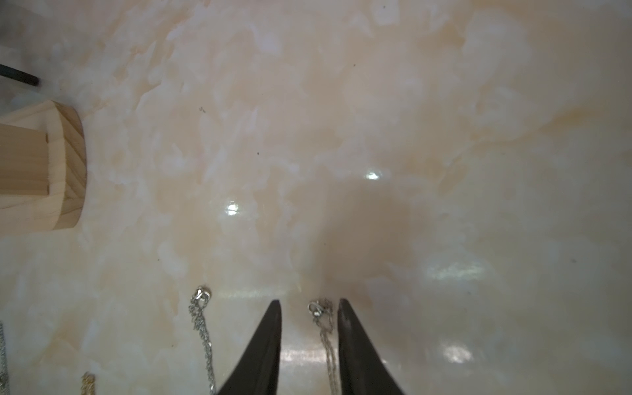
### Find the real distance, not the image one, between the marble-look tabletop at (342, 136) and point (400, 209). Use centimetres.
4.5

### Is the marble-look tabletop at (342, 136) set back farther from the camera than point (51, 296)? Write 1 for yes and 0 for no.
0

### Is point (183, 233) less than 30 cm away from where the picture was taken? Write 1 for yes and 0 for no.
1

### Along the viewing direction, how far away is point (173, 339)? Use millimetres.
138

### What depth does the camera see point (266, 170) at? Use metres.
0.126

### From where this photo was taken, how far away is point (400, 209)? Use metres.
0.108

